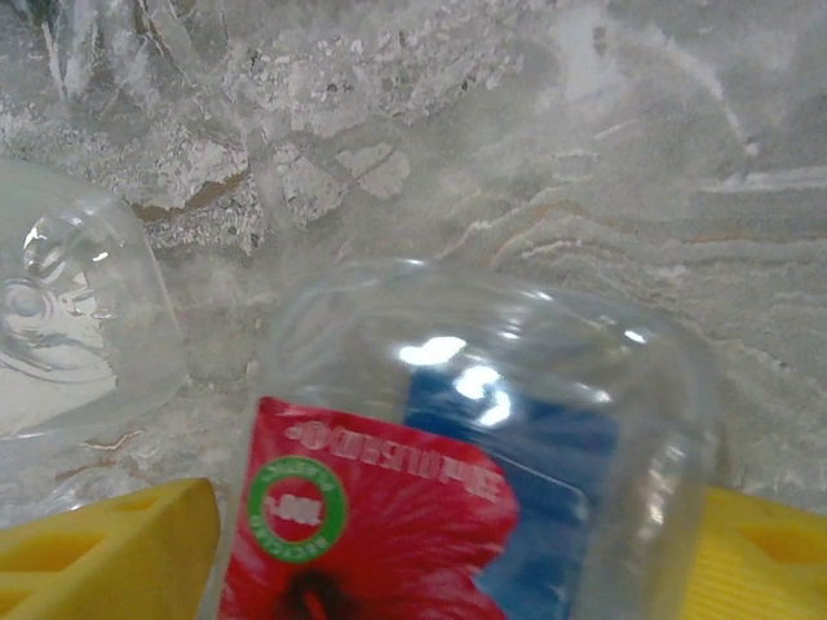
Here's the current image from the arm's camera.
Q1. Would the gripper still be short of the bottle at pixel x=91, y=335 after advancing 3.6 cm in the direction it points?
A. Yes
B. No
A1. A. Yes

Q2. Are the gripper and the bottle at pixel x=91, y=335 aligned to within 3.7 cm?
A. No
B. Yes
A2. A. No

